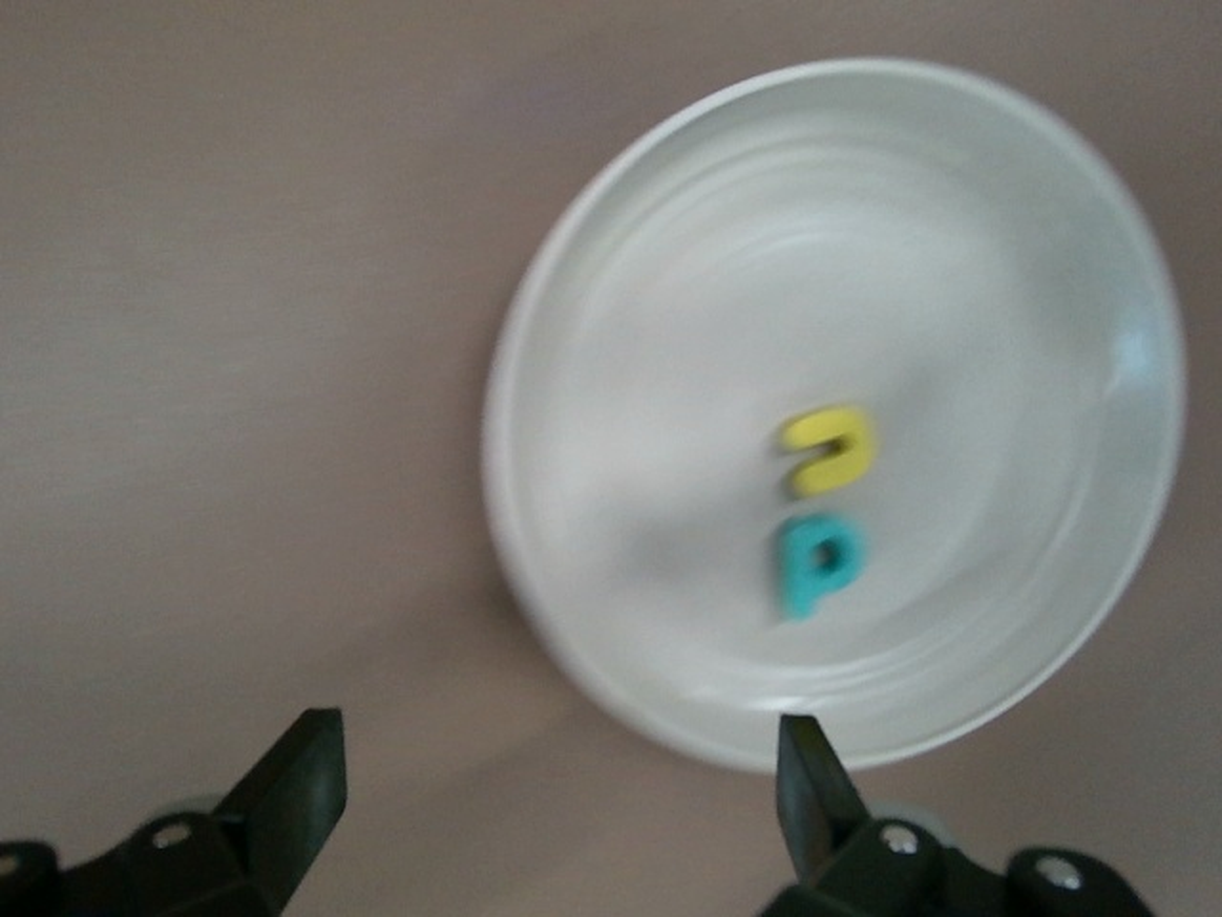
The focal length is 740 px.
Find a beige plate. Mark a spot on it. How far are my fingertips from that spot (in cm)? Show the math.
Where the fingertips would meet: at (567, 730), depth ~ 16.4 cm
Beige plate: at (631, 289), depth ~ 20.7 cm
Ahead = object depth - fingertip depth = 20.7 - 16.4 = 4.3 cm
Right of the fingertips ~ 1.5 cm
Down from the fingertips ~ -10.8 cm
Straight-line distance = sqrt(ahead**2 + right**2 + down**2) = sqrt(4.3**2 + 1.5**2 + (-10.8)**2) = 11.7 cm
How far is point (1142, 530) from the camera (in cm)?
21.9
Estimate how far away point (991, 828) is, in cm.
26.0
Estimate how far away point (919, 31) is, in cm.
20.8
